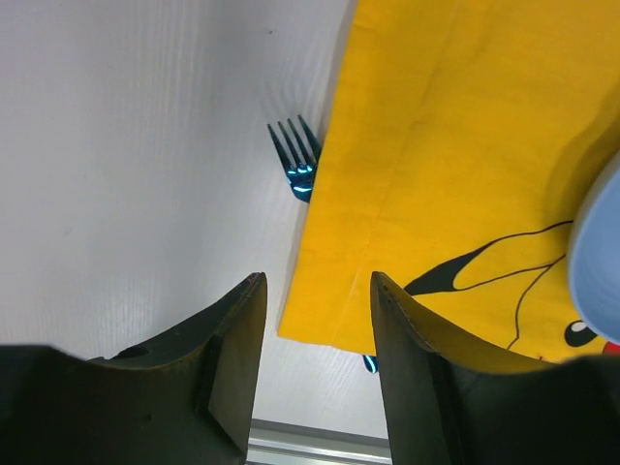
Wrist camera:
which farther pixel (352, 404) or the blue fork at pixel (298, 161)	Pixel (352, 404).
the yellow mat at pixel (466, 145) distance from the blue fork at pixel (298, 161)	9 cm.
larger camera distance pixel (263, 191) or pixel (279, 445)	Pixel (279, 445).
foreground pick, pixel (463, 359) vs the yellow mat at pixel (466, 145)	Pixel (463, 359).
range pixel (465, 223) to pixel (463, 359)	17 cm.
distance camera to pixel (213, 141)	20 cm.
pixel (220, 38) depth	18 cm.
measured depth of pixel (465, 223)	23 cm.
